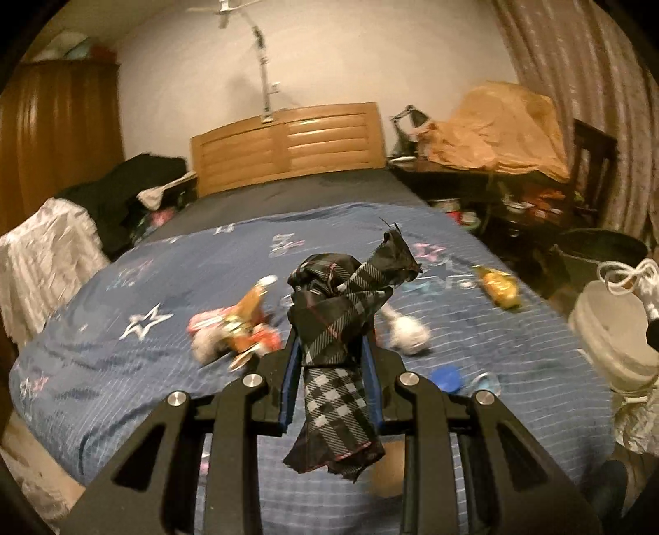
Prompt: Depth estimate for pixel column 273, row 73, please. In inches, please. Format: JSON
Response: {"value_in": 57.9}

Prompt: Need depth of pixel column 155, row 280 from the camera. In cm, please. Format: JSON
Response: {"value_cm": 64.6}

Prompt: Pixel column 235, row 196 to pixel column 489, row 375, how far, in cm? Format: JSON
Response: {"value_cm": 164.4}

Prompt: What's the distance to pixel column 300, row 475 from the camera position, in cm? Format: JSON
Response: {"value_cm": 18.9}

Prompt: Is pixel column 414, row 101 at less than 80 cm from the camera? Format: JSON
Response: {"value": false}

